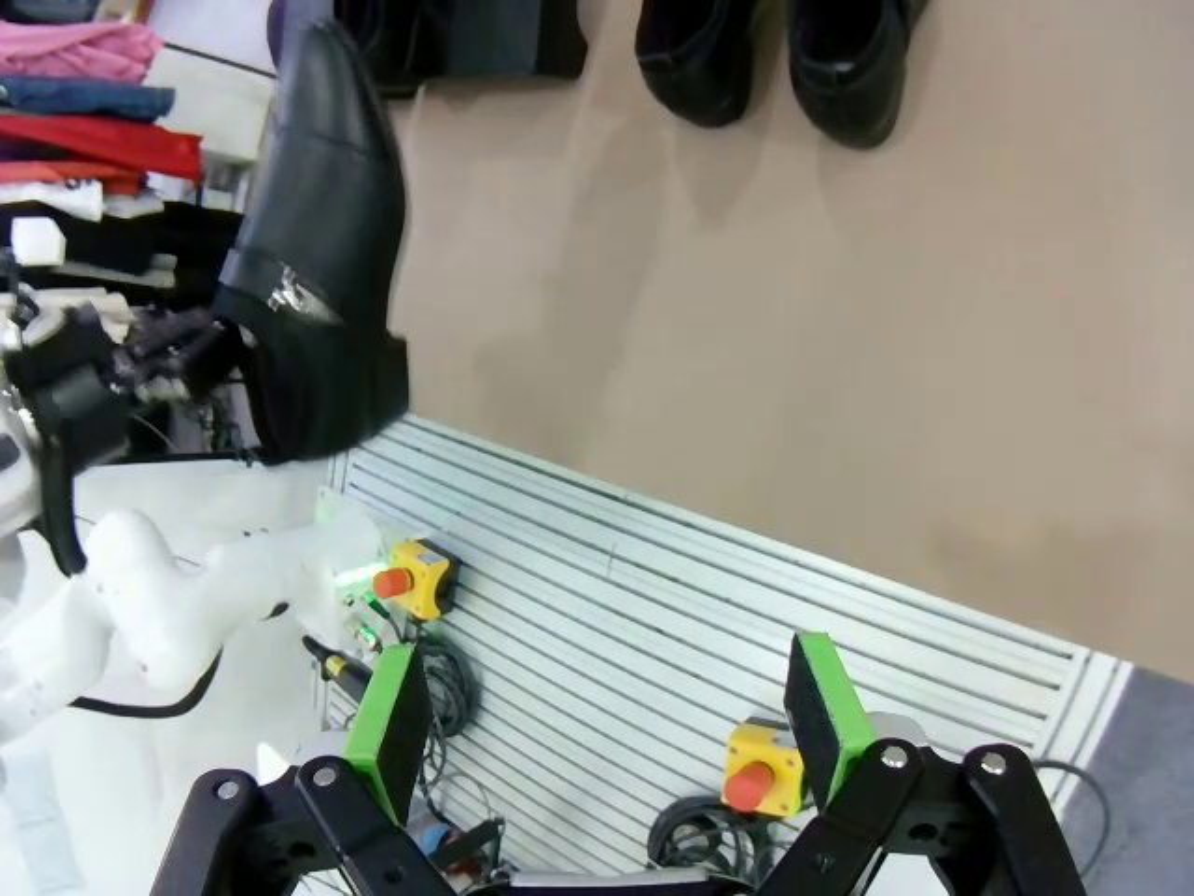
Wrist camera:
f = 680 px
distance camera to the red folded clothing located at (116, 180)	140.8 cm
